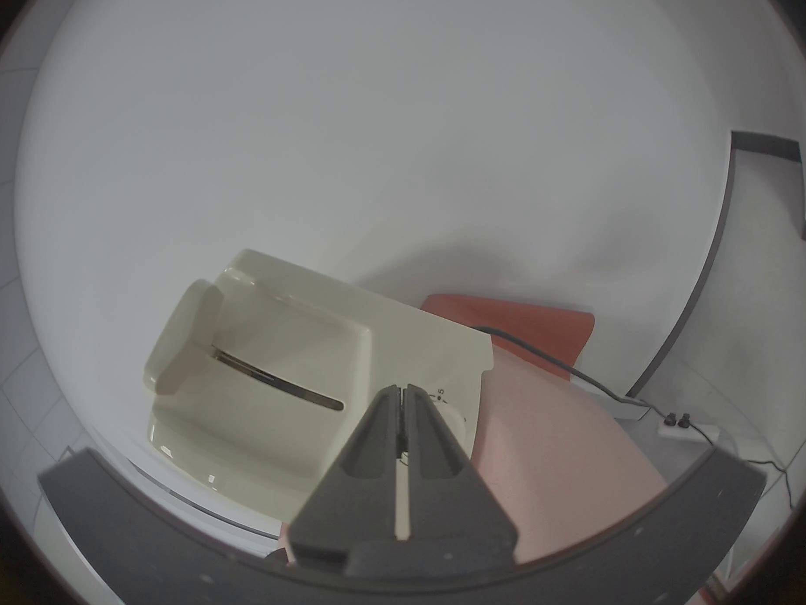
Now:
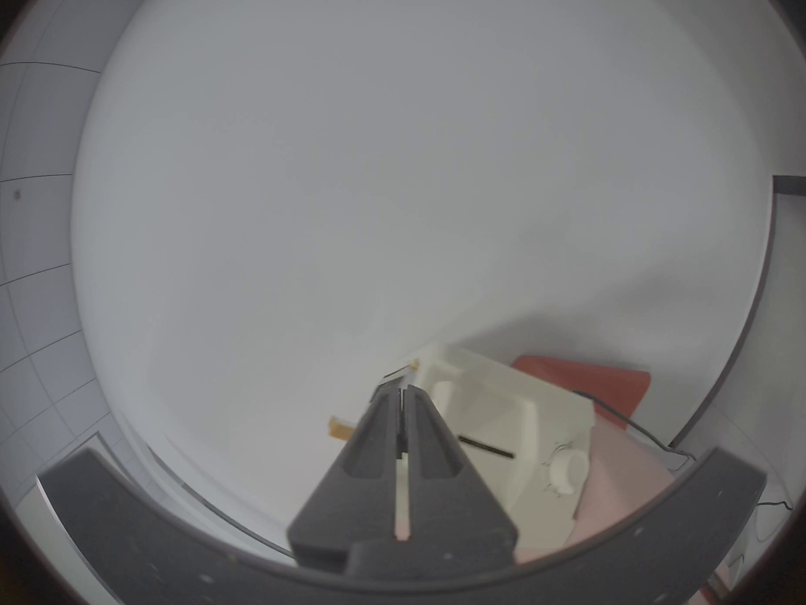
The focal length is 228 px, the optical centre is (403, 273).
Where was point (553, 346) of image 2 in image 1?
[466, 289]
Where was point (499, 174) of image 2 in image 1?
[377, 91]
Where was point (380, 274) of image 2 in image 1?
[258, 218]
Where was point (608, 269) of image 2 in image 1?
[525, 196]
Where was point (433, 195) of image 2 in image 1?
[303, 122]
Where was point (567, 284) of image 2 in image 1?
[474, 213]
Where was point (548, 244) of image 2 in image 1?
[444, 166]
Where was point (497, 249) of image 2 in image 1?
[380, 175]
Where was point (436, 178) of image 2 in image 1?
[306, 104]
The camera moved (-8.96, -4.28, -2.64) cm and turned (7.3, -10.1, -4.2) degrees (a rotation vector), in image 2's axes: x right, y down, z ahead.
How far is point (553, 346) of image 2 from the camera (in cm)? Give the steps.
Same point in image 1: (466, 289)
Lens distortion: too large to triangulate
Depth by eye ~ 28.1 cm
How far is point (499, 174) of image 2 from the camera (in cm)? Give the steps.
Same point in image 1: (377, 91)
Lens distortion: too large to triangulate
Depth by eye ~ 24.1 cm
